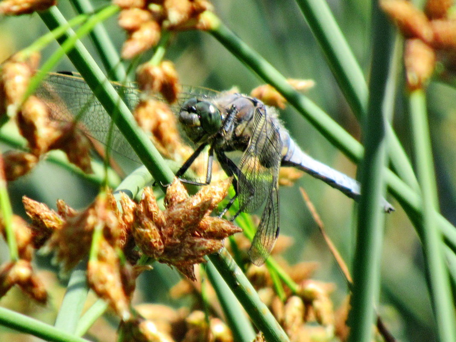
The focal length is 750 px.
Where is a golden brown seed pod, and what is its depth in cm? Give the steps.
Location: (109, 280)
Edges: (100, 240), (122, 319)
Span in the image = √((122 - 100)² + (319 - 240)²) = 82 px
Physical span ≈ 1.4 cm
Depth = focal length · physical span / span in the image = 750 · 1.4 / 82 = 12.8 cm
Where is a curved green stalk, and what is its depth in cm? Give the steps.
Location: (113, 104)
Edges: (48, 11), (168, 182)
Span in the image = √((168 - 48)² + (182 - 11)²) = 209 px
Physical span ≈ 4.0 cm
Depth = focal length · physical span / span in the image = 750 · 4.0 / 209 = 14.4 cm
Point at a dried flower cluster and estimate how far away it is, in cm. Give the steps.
Location: (118, 239)
Edges: (0, 270), (239, 228)
Span in the image = √((239 - 0)² + (270 - 228)²) = 243 px
Physical span ≈ 4.6 cm
Depth = focal length · physical span / span in the image = 750 · 4.6 / 243 = 14.2 cm
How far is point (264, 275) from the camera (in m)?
0.196
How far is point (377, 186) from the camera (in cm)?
13.1
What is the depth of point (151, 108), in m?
0.142
